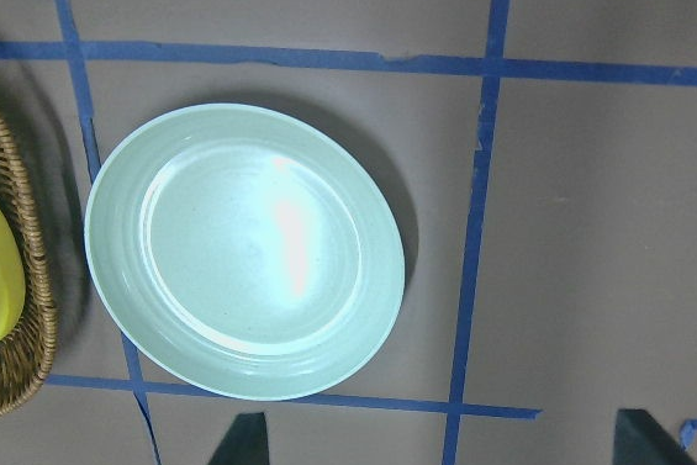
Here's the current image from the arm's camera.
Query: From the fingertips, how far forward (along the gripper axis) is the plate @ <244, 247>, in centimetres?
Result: 21.3 centimetres in the pointing direction.
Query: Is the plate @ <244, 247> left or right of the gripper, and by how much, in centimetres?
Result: Something like 11.4 centimetres left.
